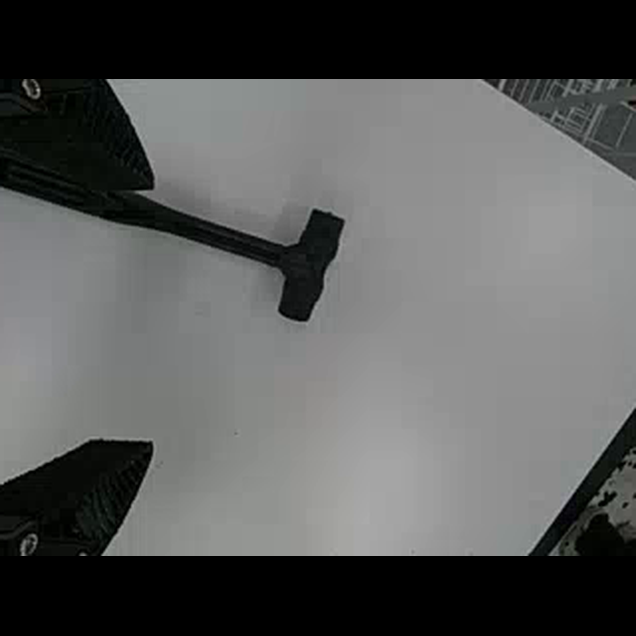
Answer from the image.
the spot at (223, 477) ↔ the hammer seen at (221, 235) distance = 19 cm.
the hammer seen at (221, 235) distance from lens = 26 cm.
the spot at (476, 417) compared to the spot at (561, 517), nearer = The spot at (476, 417).
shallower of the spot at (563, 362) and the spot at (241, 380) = The spot at (241, 380).
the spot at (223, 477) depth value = 33 cm.
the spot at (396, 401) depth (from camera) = 34 cm.
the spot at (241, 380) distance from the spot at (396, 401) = 12 cm.
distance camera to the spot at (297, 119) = 25 cm.
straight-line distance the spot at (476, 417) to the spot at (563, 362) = 9 cm.
